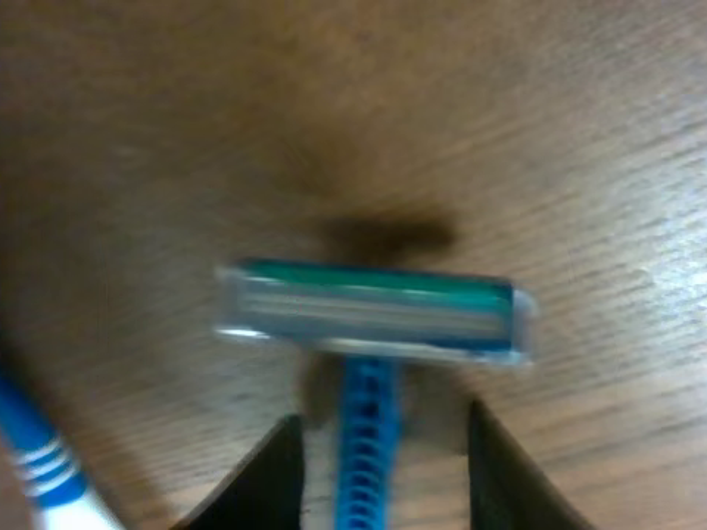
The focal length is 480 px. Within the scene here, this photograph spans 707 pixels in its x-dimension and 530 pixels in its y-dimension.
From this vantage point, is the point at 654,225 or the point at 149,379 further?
the point at 149,379

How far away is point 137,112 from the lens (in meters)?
0.075

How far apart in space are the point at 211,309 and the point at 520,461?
5.9cm

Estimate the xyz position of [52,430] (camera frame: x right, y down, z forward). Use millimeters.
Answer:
(-65, 36, 106)

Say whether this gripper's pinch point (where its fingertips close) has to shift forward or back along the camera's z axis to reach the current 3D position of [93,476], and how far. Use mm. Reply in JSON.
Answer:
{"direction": "forward", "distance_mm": 22}

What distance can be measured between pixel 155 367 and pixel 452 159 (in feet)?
0.236

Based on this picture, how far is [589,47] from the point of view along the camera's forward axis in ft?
0.209

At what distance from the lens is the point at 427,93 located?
6.9cm

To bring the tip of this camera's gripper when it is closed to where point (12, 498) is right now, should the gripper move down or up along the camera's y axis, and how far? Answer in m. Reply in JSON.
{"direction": "down", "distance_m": 0.025}

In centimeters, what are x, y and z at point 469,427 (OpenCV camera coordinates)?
(2.3, 3.3, 9.5)

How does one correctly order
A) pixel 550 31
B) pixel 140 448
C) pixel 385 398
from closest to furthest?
pixel 550 31 → pixel 385 398 → pixel 140 448

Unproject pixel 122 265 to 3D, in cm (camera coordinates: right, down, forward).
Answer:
(-4.2, 0.0, 8.9)

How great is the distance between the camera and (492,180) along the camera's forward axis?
74 millimetres

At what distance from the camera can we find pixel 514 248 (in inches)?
3.08

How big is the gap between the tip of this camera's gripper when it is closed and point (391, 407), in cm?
0.9

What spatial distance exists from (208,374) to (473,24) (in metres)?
0.079

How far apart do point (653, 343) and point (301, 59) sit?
7.7 cm

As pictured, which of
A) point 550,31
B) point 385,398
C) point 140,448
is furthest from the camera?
point 140,448

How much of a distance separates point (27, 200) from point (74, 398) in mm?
45

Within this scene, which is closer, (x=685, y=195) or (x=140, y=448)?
(x=685, y=195)

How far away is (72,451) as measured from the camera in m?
0.113

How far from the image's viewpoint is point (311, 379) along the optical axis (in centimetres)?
9.6

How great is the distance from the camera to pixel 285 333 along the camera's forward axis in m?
0.069

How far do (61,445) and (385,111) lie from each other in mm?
101

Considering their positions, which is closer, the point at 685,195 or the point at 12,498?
the point at 685,195

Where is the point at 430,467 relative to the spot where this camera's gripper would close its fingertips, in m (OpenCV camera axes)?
(0.013, 0.010, 0.008)

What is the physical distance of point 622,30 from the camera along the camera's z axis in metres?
0.062
